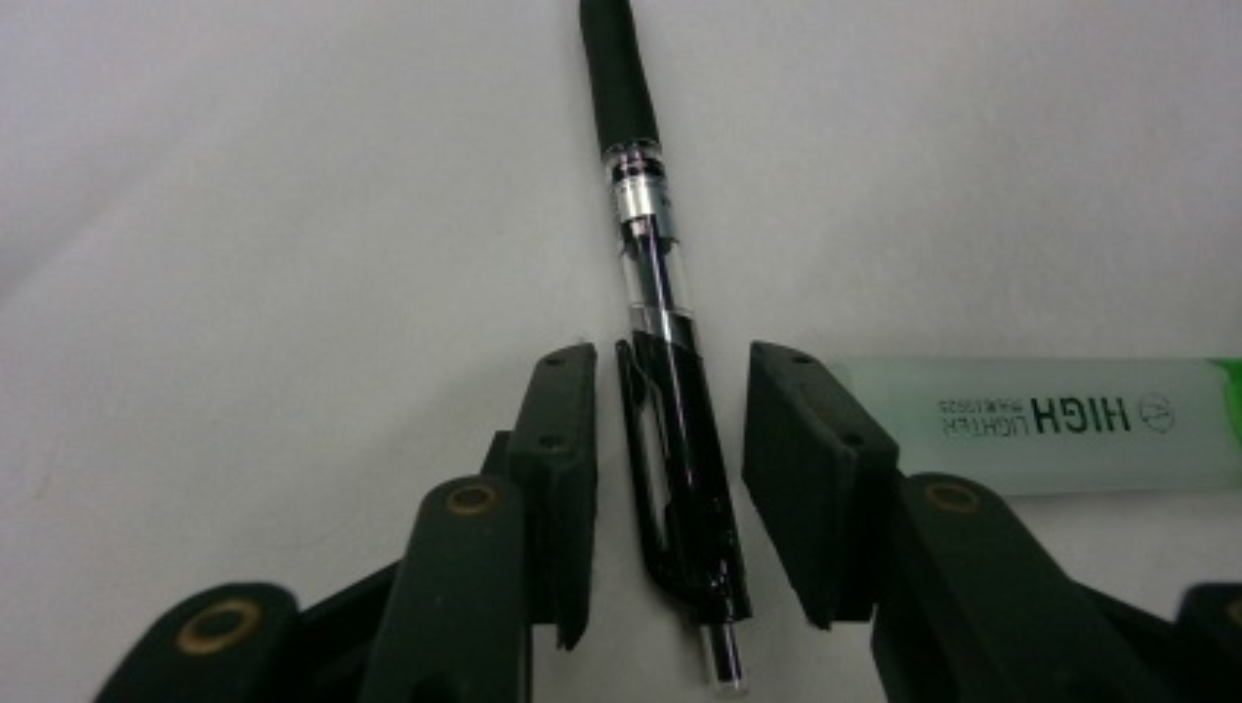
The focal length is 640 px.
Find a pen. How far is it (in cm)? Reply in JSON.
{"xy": [692, 552], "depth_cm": 10.3}
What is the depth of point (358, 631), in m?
0.065
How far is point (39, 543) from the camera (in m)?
0.100
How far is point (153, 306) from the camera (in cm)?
11.3
